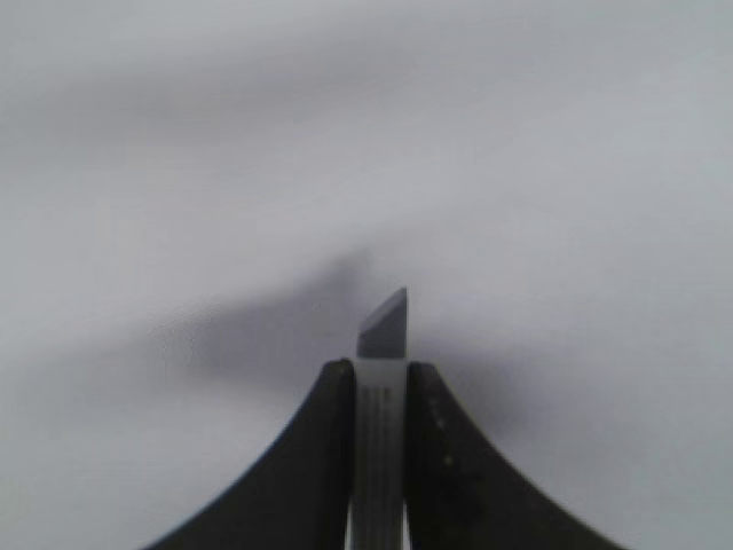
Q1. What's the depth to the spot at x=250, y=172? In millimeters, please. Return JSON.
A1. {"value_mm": 143}

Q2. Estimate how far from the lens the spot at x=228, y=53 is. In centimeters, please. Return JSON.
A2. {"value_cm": 14.1}

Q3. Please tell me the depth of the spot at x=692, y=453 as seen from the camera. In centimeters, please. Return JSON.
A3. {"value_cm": 15.3}

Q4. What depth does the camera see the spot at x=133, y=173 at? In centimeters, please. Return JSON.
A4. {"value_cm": 14.2}

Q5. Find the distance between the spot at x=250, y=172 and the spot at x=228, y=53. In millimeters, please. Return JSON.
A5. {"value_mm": 30}

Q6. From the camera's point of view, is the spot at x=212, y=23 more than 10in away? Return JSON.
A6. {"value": false}

